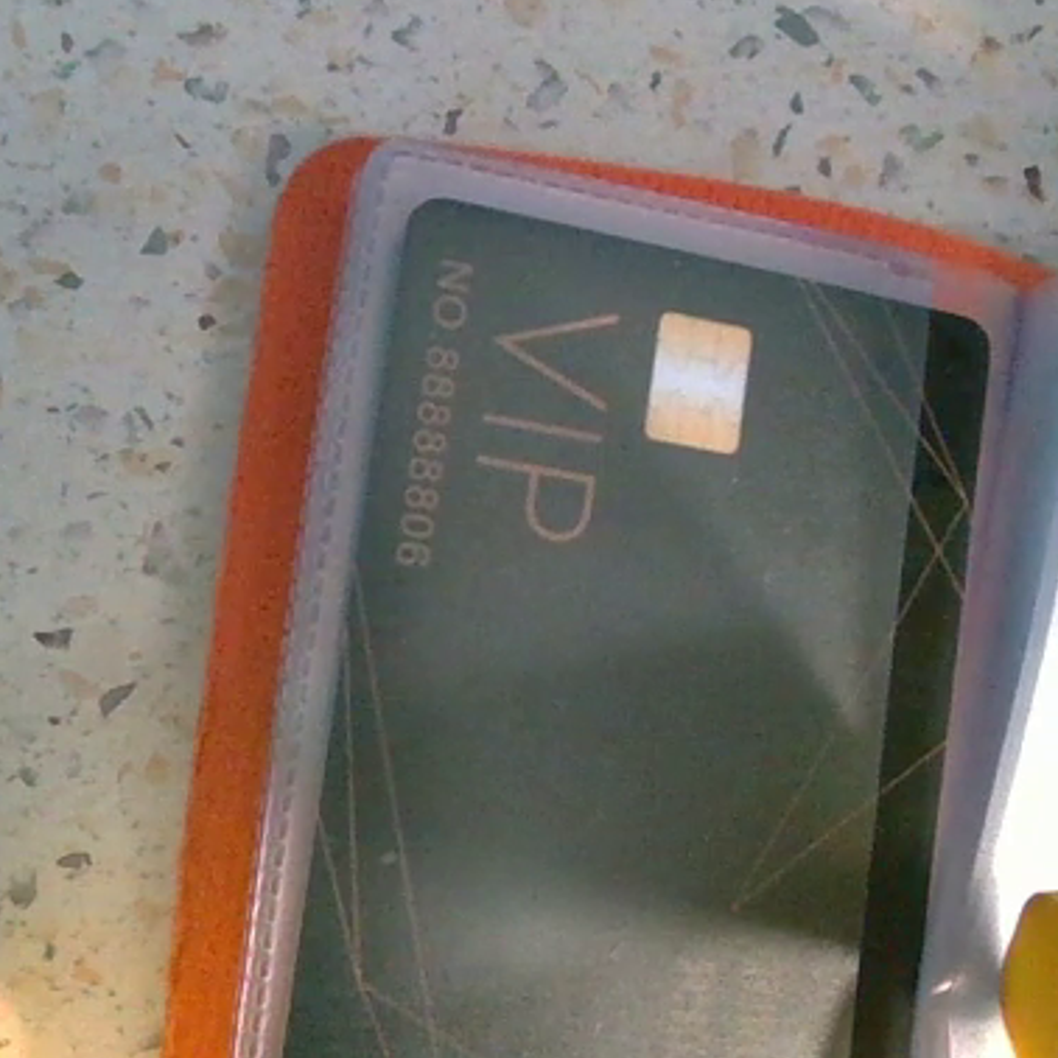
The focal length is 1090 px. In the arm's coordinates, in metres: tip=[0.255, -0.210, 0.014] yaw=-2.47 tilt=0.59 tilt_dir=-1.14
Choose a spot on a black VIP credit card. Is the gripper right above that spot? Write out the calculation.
Black VIP credit card: at (619, 888)
Spot straight below the gripper: (476, 952)
Error right in the image ≈ 0.012 m
Error up in the image ≈ 0.006 m
Image right, in the arm's axes = (cos(yaw), sin(yaw)) = (cos(-2.47), sin(-2.47)) = (-0.783, -0.622)
Image up, in the arm's axes = (-sin(yaw), cos(yaw)) = (0.622, -0.783)
Move = error right * image right + error up * image up = 0.012 * (-0.783, -0.622) + 0.006 * (0.622, -0.783) = (-0.006, -0.012) m
New position = tip + move = (0.255, -0.210) + (-0.006, -0.012) = (0.249, -0.222) m
Distance to move = sqrt((-0.006)^2 + (-0.012)^2) = 0.013 m
Lined up (within 0.02 m)? 0.013 < 0.02, so yes
